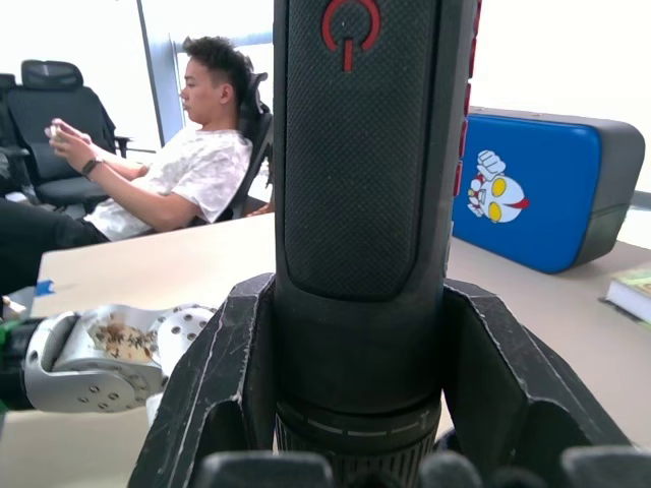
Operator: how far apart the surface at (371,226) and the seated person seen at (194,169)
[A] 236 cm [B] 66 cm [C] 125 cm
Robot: C
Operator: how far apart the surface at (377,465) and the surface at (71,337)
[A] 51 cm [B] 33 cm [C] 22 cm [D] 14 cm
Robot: C
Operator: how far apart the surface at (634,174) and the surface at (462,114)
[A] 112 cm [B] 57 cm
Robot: B
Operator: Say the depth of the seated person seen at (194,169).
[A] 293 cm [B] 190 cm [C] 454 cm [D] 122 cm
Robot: D
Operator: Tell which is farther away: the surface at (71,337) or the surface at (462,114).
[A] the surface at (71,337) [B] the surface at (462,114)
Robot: A
